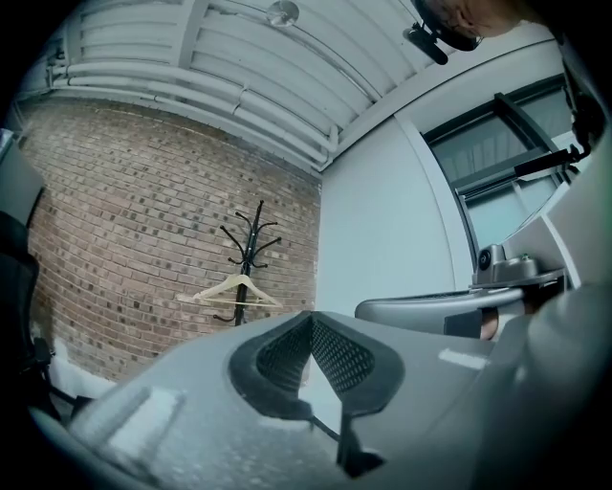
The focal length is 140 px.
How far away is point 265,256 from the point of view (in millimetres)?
1062

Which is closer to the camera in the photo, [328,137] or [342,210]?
[342,210]

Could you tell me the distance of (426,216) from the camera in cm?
67.0

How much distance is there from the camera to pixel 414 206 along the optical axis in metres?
0.736

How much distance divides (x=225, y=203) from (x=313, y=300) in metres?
1.063

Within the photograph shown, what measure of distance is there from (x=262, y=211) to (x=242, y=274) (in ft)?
1.874

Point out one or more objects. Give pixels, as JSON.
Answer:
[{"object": "hanger", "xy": [232, 288]}]

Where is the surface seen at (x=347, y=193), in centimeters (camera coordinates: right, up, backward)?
(37.0, 44.8, -124.7)

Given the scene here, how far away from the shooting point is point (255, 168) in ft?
3.842

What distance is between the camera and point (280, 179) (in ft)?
4.286

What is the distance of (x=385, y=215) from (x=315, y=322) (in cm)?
98.3

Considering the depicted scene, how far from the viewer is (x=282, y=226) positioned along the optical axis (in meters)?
1.208

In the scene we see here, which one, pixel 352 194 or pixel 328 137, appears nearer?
pixel 352 194

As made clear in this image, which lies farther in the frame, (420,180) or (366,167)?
(366,167)

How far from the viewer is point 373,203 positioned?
0.995m

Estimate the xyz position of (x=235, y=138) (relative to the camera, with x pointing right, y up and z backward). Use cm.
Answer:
(-67.5, 99.3, -110.7)

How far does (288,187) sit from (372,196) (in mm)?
778

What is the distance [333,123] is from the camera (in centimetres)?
127.6
